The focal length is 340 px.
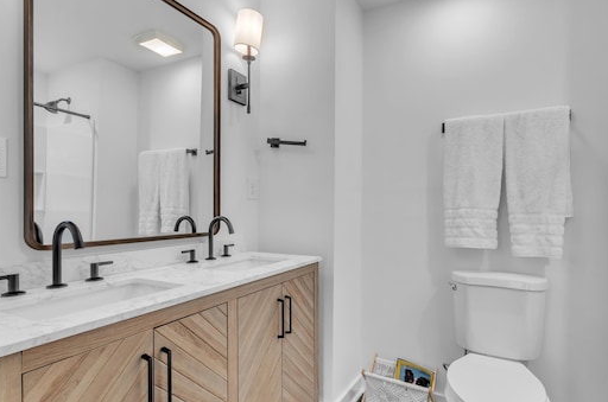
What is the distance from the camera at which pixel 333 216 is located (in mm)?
1874

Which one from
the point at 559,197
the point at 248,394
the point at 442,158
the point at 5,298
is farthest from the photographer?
the point at 442,158

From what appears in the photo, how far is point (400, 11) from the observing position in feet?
6.96

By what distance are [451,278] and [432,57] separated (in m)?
1.28

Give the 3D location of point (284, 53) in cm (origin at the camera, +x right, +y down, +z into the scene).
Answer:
(-11, -87, 208)

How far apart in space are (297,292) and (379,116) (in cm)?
122

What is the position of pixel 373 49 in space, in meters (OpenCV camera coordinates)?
(0.45, -0.97, 2.20)

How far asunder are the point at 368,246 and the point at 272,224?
626 mm

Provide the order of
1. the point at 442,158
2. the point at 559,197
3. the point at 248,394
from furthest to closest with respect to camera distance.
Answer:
the point at 442,158, the point at 559,197, the point at 248,394

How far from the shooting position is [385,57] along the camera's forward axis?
2161 millimetres

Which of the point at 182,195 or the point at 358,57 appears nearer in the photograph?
the point at 182,195

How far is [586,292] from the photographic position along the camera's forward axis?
160 cm

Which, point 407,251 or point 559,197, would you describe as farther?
point 407,251

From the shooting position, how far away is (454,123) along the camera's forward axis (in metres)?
1.86

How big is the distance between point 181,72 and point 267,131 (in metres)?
0.58

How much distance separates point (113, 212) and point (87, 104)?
1.38 feet

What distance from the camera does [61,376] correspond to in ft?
2.59

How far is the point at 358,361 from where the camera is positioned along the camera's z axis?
6.98 feet

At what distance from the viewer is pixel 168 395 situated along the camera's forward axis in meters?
0.99

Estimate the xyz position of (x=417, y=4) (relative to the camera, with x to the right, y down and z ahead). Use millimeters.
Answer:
(691, -1190, 2072)

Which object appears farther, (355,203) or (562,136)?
(355,203)

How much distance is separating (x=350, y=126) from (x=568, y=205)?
120 cm

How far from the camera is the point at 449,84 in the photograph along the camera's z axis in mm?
1954
